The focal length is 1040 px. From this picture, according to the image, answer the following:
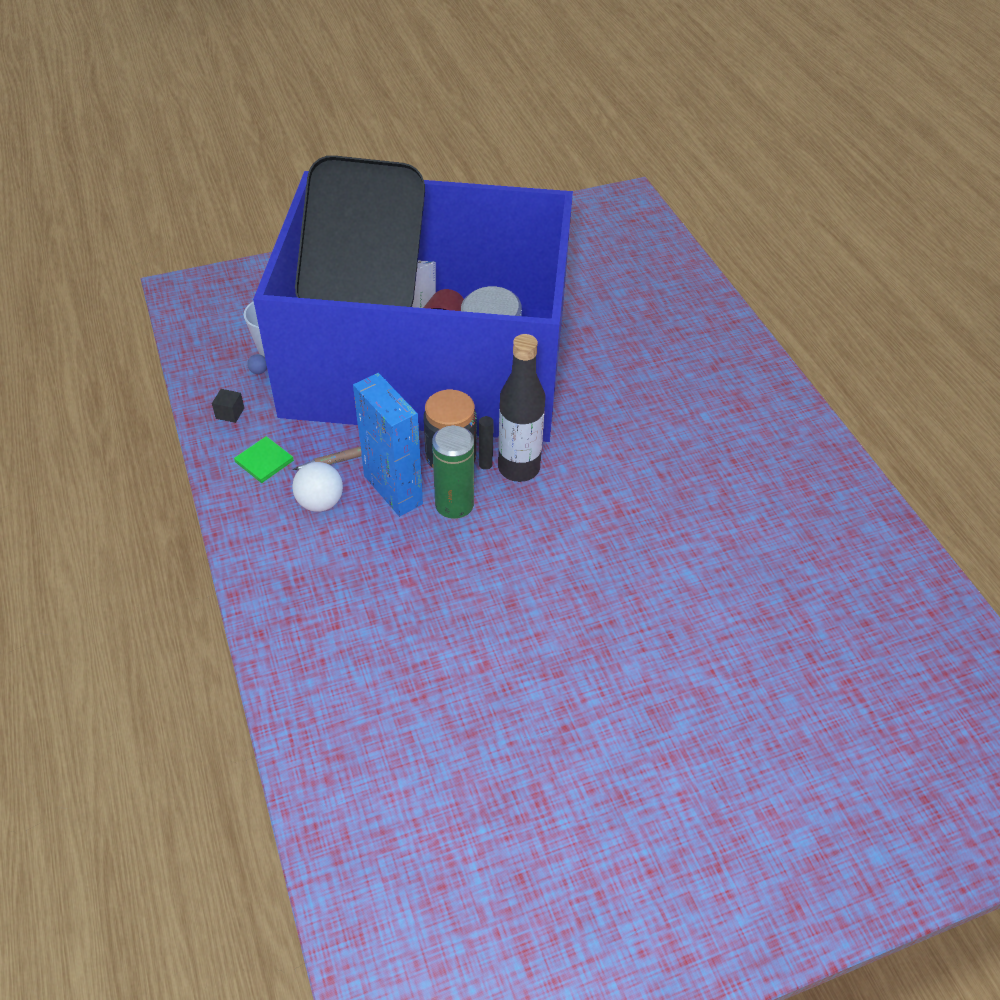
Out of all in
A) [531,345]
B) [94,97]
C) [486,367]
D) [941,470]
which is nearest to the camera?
[531,345]

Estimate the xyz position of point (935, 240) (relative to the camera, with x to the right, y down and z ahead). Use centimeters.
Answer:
(120.0, -71.5, 287.1)

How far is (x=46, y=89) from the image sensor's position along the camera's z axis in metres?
3.290

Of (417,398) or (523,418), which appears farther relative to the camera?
(417,398)

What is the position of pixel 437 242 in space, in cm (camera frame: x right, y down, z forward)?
(-9.7, -39.8, 161.0)

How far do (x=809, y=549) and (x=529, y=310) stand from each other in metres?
0.602

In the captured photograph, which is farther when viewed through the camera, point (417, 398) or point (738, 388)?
point (738, 388)

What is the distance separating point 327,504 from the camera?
1381 millimetres

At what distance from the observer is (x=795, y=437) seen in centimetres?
152.1

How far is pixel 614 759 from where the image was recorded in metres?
1.188

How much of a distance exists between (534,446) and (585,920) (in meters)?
0.608

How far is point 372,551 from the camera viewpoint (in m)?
1.372

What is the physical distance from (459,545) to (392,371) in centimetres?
25.9

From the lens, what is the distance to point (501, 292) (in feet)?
4.805

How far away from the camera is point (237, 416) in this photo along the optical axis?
4.980ft

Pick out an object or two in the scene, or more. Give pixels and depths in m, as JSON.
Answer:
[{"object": "can", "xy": [453, 471], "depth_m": 1.331}, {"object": "cube", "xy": [228, 405], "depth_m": 1.495}]

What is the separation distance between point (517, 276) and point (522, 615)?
59.9 centimetres

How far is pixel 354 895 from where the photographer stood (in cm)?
108.4
